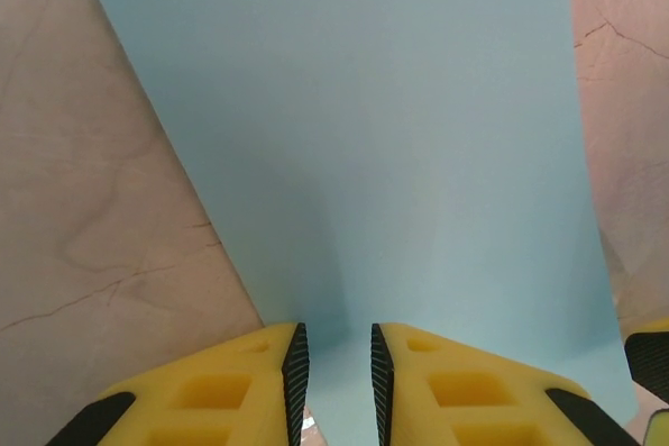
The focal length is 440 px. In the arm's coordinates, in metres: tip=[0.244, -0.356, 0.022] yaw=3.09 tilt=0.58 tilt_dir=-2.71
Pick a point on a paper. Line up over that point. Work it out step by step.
Paper: pixel (356, 72)
Where the gripper would land: (327, 335)
Error right in the image ≈ 0.007 m
Error up in the image ≈ 0.056 m
Image right, in the arm's axes = (cos(yaw), sin(yaw)) = (cos(3.09), sin(3.09)) = (-0.999, 0.052)
Image up, in the arm's axes = (-sin(yaw), cos(yaw)) = (-0.052, -0.999)
Move = error right × image right + error up × image up = 0.007 × (-0.999, 0.052) + 0.056 × (-0.052, -0.999) = (-0.010, -0.056) m
New position = tip + move = (0.244, -0.356) + (-0.010, -0.056) = (0.234, -0.412) m
Length of the move = √((-0.010)² + (-0.056)²) = 0.057 m
Lined up to begin with (within 0.02 m)? 0.057 ≥ 0.02, so no
